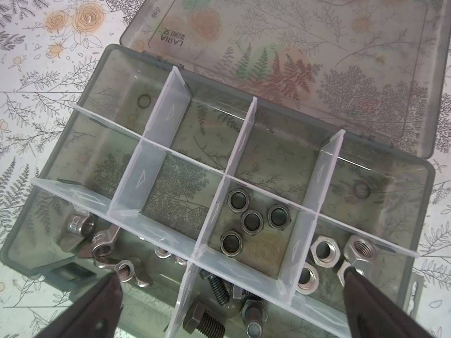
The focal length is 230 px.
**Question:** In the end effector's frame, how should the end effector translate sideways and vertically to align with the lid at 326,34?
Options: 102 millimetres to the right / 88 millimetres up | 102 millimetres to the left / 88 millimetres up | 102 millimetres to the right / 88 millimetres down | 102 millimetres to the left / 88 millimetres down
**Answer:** 102 millimetres to the right / 88 millimetres up

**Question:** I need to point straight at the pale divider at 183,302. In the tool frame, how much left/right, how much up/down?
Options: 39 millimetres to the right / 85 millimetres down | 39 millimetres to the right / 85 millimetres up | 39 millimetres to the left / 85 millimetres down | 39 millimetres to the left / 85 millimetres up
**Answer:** 39 millimetres to the left / 85 millimetres down

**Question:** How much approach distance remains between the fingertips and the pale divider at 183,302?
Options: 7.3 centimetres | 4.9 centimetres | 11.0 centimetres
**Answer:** 4.9 centimetres

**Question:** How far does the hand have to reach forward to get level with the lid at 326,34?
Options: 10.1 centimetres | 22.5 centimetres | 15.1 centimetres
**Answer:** 22.5 centimetres

